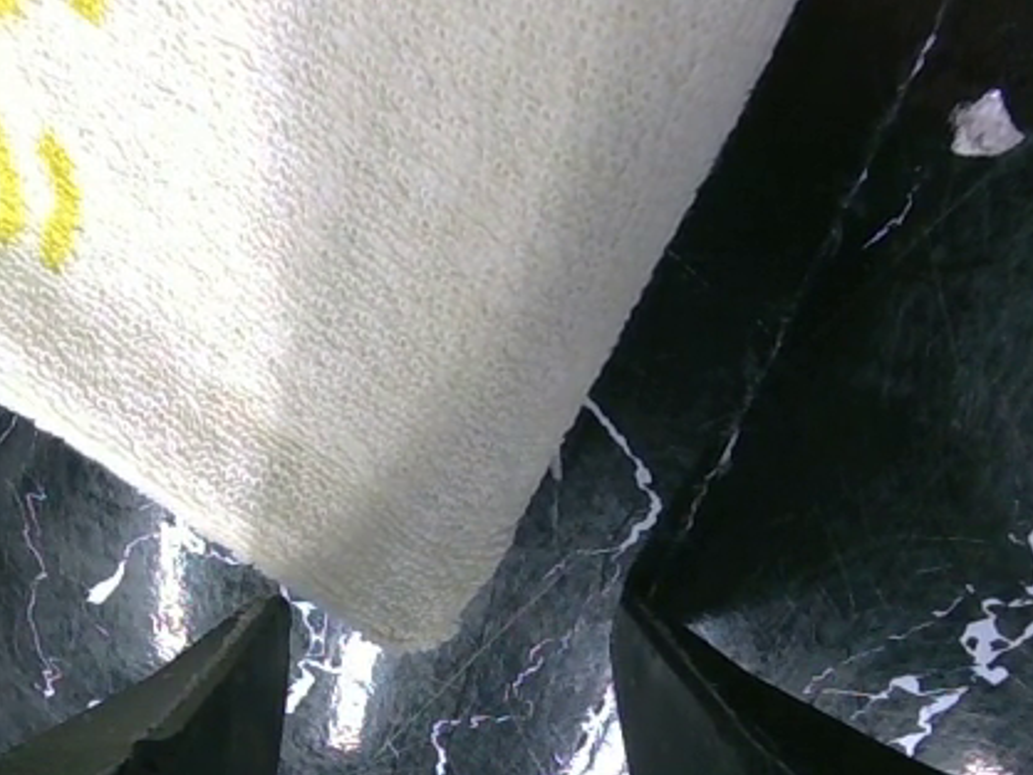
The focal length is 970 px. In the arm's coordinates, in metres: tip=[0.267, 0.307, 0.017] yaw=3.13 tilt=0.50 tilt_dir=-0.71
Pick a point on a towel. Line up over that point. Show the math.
Towel: at (402, 214)
Where the gripper would land: (449, 622)
Offset right in the image ≈ -0.002 m
Offset up in the image ≈ 0.064 m
Image right, in the arm's axes = (cos(yaw), sin(yaw)) = (cos(3.13), sin(3.13)) = (-1.000, 0.012)
Image up, in the arm's axes = (-sin(yaw), cos(yaw)) = (-0.012, -1.000)
Move = offset right × image right + offset up × image up = -0.002 × (-1.000, 0.012) + 0.064 × (-0.012, -1.000) = (0.001, -0.064) m
Goal = tip + move = (0.267, 0.307) + (0.001, -0.064) = (0.268, 0.243) m
Distance to move = √(0.001² + (-0.064)²) = 0.064 m
Lined up to begin with (within 0.02 m)? 0.064 ≥ 0.02, so no
